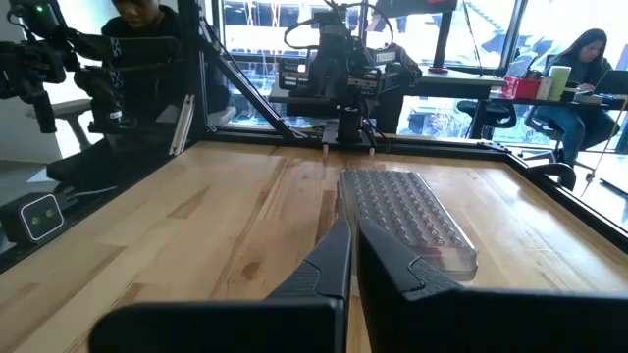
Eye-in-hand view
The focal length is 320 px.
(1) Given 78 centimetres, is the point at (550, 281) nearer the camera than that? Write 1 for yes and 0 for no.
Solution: 1
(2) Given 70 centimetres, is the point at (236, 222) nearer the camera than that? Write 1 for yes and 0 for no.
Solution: 1
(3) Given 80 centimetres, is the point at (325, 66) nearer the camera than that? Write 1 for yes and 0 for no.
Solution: 1
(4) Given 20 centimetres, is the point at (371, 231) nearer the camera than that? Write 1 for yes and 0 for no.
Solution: 1
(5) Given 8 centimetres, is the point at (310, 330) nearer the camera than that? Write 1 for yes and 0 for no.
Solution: 1
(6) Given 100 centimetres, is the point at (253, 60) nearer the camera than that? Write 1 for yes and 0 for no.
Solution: 0
